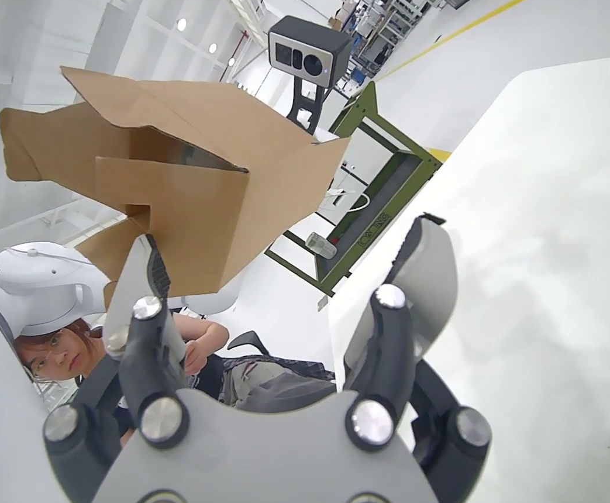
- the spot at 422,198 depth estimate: 1.8 ft
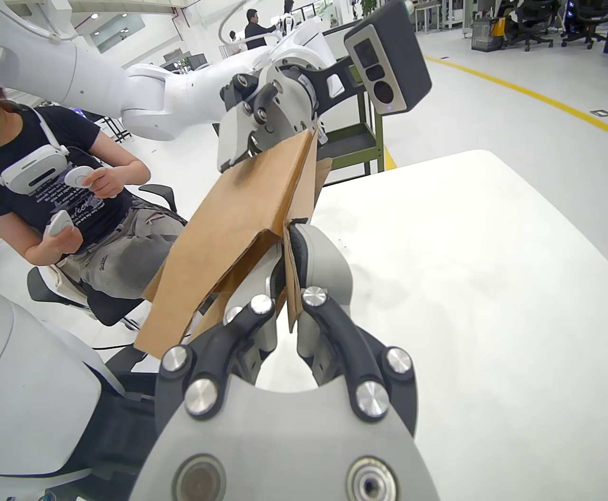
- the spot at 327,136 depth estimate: 3.8 ft
